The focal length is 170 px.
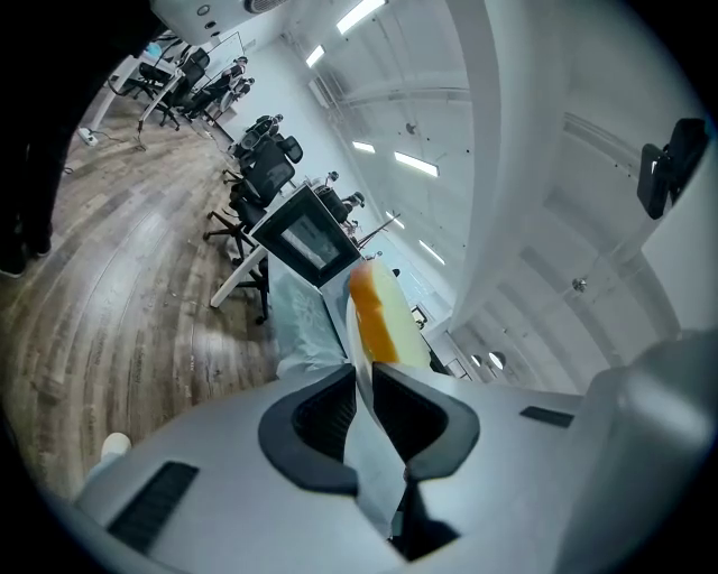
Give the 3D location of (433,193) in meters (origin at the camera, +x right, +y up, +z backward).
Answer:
(1.753, 2.133, -3.607)

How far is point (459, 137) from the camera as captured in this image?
206.8 cm

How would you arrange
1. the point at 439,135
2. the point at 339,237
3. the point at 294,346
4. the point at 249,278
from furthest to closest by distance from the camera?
the point at 439,135 > the point at 249,278 > the point at 339,237 > the point at 294,346

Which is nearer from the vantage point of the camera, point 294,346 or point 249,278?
point 294,346

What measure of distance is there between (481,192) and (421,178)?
3.01m

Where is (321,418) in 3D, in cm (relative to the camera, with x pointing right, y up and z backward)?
(-1.9, -6.8, -7.0)

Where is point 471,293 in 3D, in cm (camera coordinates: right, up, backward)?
(212.1, -20.5, -289.3)

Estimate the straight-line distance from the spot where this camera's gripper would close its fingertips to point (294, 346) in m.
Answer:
0.41

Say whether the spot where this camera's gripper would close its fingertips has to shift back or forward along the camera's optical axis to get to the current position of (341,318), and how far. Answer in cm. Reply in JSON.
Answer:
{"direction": "forward", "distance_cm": 53.1}

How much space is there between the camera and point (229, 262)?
1332mm

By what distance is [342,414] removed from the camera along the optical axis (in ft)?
0.28

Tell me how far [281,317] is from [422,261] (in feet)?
18.41

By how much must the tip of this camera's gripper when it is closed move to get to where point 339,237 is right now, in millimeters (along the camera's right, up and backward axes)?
(-85, 223, -509)

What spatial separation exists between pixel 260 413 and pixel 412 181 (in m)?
4.87

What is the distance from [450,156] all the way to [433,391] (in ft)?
12.57

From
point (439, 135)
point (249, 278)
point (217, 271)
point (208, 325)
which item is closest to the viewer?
point (208, 325)

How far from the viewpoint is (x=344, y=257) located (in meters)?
0.69

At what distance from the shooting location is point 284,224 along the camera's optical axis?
50.7 centimetres

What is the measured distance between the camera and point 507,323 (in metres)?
3.46

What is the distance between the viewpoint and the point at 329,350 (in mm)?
500

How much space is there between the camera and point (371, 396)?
100mm

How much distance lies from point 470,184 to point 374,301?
3732 mm

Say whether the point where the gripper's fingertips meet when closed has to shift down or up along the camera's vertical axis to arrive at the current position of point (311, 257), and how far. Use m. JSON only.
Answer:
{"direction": "up", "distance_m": 0.151}

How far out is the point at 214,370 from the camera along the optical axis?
0.71 m

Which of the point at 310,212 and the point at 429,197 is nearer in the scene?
the point at 310,212

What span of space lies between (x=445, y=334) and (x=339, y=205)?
569.0 centimetres

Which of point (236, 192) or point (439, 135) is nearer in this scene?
point (236, 192)
